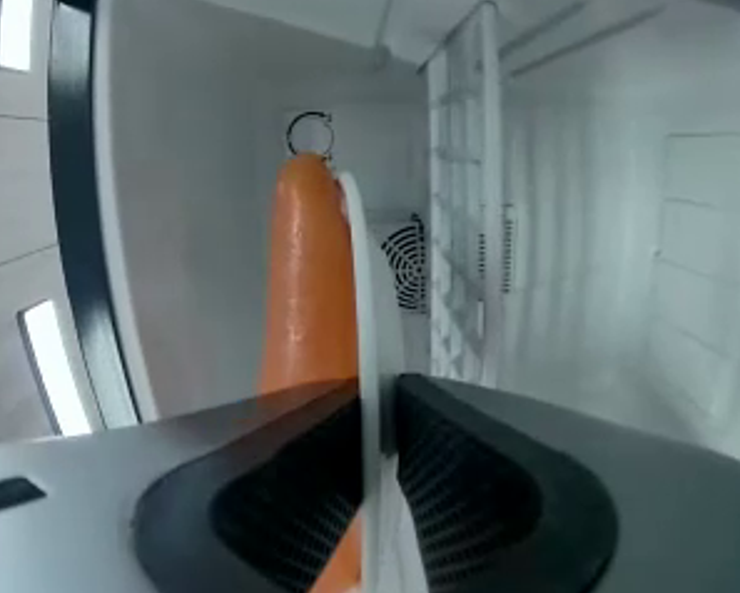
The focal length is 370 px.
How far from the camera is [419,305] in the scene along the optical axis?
13.49 inches

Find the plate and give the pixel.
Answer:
(372, 370)

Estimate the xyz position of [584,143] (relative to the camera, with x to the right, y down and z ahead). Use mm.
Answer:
(217, -145, 322)

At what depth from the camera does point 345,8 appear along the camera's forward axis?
0.14 meters

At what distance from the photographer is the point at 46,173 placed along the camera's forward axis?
1.67 meters

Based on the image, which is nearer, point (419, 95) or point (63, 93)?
point (63, 93)

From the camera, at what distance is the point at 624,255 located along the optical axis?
36.9 centimetres

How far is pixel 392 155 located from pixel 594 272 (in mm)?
257

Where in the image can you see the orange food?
(302, 300)

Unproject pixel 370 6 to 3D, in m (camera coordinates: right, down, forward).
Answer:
(-0.001, -0.129, 0.136)

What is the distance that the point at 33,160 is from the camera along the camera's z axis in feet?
5.11

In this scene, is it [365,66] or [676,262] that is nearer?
[365,66]

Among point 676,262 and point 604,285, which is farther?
point 604,285

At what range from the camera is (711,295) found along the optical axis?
10.50 inches

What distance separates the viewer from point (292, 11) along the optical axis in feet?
0.45

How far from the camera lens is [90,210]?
11.5 centimetres

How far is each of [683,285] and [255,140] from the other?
41.5 cm

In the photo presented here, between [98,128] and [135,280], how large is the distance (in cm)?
5.7

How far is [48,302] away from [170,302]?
6.068 feet
